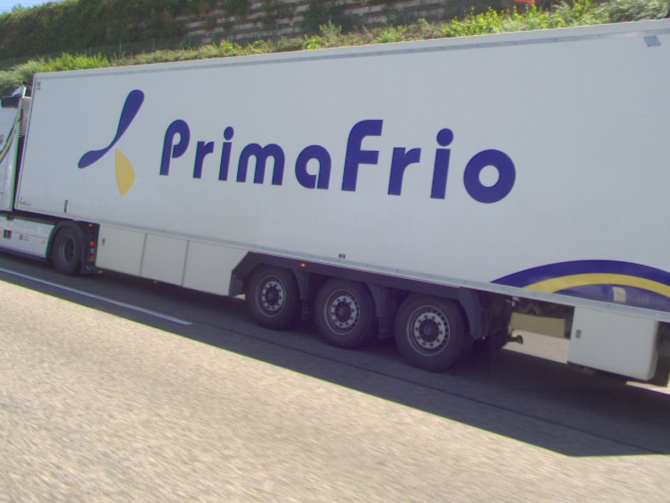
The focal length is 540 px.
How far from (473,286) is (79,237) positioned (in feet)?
27.1

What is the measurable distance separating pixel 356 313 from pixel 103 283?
19.3 ft

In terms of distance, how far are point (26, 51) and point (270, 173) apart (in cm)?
4995

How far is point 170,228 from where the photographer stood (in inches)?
375

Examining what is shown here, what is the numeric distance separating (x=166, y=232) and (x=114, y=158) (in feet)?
6.92

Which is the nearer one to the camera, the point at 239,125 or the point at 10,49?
the point at 239,125

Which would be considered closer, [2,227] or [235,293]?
[235,293]

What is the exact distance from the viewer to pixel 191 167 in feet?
30.4

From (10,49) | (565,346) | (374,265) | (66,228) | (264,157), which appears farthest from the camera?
(10,49)

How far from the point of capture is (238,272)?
28.0 feet

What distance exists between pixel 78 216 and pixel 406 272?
7495 millimetres

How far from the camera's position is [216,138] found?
29.3ft

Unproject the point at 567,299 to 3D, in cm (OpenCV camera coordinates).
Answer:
(246, 50, 555)

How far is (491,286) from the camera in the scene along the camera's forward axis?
6.06m

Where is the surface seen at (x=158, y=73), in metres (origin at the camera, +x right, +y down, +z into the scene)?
(-3.13, -3.05, 9.95)

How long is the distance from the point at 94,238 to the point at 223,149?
3680 millimetres

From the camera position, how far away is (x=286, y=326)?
8538 millimetres

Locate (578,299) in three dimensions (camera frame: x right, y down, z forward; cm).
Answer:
(255, 48, 548)

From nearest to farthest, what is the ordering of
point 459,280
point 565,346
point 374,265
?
1. point 459,280
2. point 374,265
3. point 565,346

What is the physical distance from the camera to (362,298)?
7.22 m

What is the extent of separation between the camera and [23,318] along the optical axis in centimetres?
698

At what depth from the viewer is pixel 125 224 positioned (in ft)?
33.6
